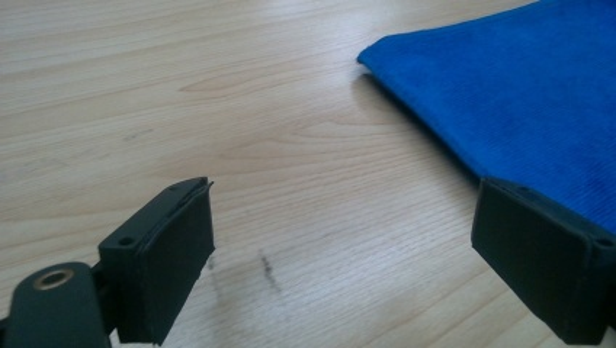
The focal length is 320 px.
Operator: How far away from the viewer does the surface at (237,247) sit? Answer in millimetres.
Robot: That's 134 millimetres.
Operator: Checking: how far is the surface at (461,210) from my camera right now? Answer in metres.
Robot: 0.152 metres from the camera.
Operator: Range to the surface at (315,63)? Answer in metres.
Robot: Roughly 0.206 metres.
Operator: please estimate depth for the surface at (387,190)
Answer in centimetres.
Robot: Approximately 15.5 centimetres.
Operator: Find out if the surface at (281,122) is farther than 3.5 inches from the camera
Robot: Yes.
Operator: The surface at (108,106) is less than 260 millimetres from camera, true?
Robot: Yes.
